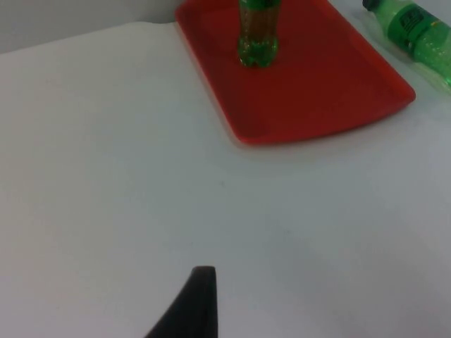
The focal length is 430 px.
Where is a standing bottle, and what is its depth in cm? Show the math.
Location: (257, 35)
Edges: (239, 32), (276, 34)
Size in pixels = √((276 − 239)² + (34 − 32)²) = 37 px
Real size ≈ 5.2 cm
Distance = focal length × real size ÷ size in pixels = 430 × 5.2 ÷ 37 = 60.4 cm
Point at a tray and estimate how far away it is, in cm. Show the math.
Location: (317, 98)
Edges: (203, 72), (397, 72)
Size in pixels = 397 − 203 = 194 px
Real size ≈ 27.4 cm
Distance = focal length × real size ÷ size in pixels = 430 × 27.4 ÷ 194 = 60.7 cm
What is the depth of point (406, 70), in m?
0.643
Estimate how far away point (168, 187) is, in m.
0.501
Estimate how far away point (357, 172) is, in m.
0.515
